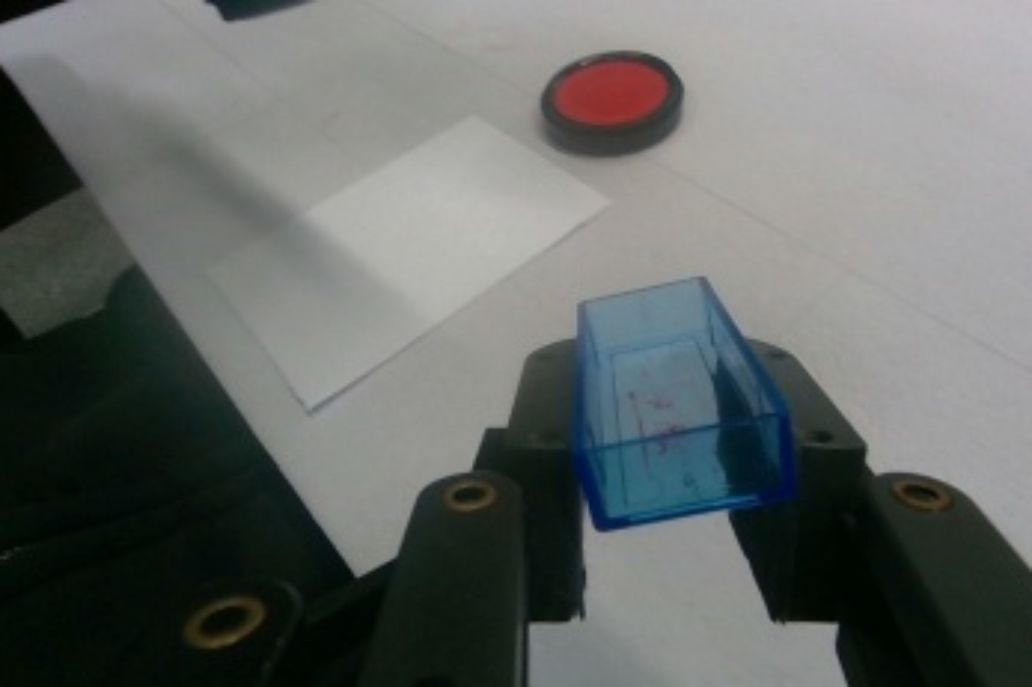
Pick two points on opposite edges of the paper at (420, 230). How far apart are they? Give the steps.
Actual span ≈ 14.7 cm
Edge pixels: (258, 341), (534, 154)
Span in pixels = sqrt((534 - 258)^2 + (341 - 154)^2) = 333 px
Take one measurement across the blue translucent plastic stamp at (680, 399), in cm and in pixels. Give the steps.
Actual span ≈ 2.6 cm
Edge pixels: (574, 417), (773, 384)
Span in pixels = sqrt((773 - 574)^2 + (417 - 384)^2) = 202 px
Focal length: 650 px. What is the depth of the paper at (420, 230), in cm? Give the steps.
Distance = focal length * actual span / span in pixels = 650 * 14.7 / 333 = 28.7 cm
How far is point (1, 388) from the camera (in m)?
0.272
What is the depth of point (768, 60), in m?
0.335
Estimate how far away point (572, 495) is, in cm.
7.9
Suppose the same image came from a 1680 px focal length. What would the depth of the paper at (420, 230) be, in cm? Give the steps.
Distance = focal length * actual span / span in pixels = 1680 * 14.7 / 333 = 74.2 cm
